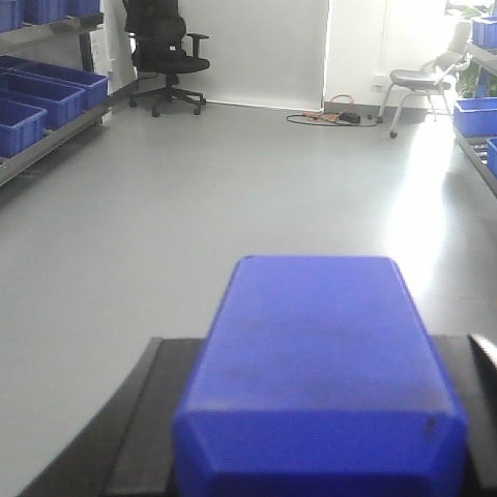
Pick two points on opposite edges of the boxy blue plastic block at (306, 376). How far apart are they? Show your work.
Real size ≈ 3.8 cm
Edge pixels: (191, 376), (447, 376)
Size in pixels = 447 − 191 = 256 px
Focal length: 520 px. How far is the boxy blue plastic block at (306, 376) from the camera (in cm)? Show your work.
Distance = focal length × real size / size in pixels = 520 × 3.8 / 256 = 7.7 cm
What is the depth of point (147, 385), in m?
0.088
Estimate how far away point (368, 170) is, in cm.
334.0
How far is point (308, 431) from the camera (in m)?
0.068
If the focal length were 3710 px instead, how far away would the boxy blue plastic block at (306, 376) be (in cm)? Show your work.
Distance = focal length × real size / size in pixels = 3710 × 3.8 / 256 = 55.1 cm
